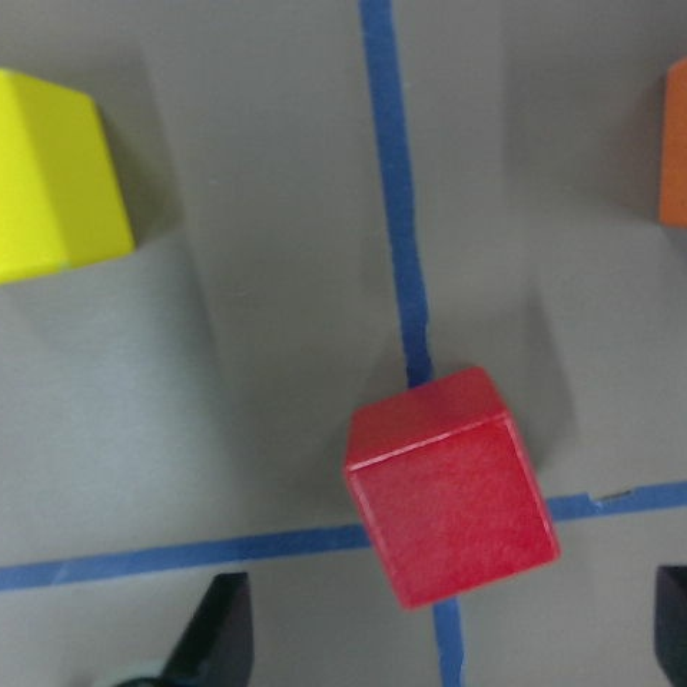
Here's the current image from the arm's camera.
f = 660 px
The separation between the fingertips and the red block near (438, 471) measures 3.5 centimeters.
